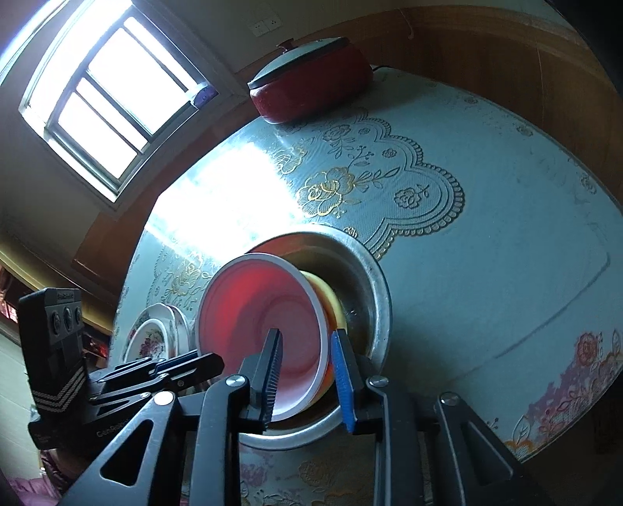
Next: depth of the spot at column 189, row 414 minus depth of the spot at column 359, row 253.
around -3.8 inches
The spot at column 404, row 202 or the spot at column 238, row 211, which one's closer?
the spot at column 404, row 202
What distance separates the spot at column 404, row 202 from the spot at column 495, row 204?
around 4.0 inches
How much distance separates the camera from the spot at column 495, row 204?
around 7.0 inches
